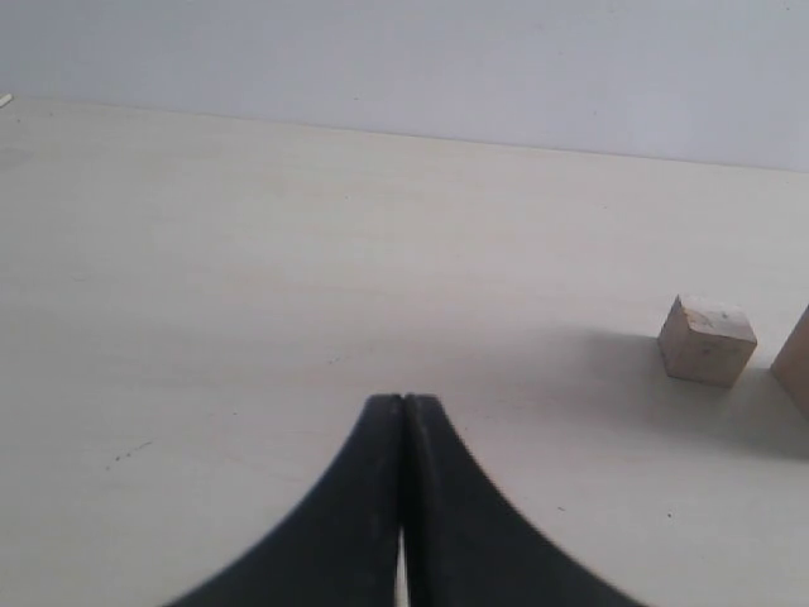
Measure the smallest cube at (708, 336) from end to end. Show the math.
Physical size ≈ 5.1 cm
Opposite edges: (697, 380), (718, 302)
Apparent size = √((718 - 697)² + (380 - 302)²) = 81 px
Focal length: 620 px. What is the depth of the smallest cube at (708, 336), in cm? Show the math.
Distance = focal length × physical size / apparent size = 620 × 5.1 / 81 = 39.0 cm
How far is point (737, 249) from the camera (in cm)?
54.1
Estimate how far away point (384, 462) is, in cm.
9.0
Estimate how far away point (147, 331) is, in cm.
38.3
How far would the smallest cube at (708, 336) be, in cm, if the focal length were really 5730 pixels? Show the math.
Distance = focal length × physical size / apparent size = 5730 × 5.1 / 81 = 360.8 cm
